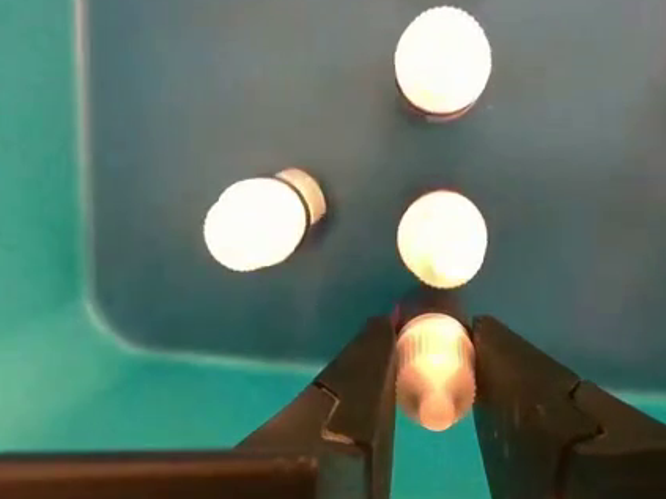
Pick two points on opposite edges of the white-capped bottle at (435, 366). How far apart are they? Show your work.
Actual size: about 2.2 cm
Edge pixels: (435, 314), (435, 430)
Size in the image = 430 - 314 = 116 px
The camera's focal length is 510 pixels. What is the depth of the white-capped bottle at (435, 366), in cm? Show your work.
Distance = focal length * actual size / size in the image = 510 * 2.2 / 116 = 9.7 cm
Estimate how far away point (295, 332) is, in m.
0.14
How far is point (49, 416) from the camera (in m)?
0.12
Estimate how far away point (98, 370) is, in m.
0.13
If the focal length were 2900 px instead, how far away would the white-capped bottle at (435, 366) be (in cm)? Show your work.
Distance = focal length * actual size / size in the image = 2900 * 2.2 / 116 = 55.0 cm
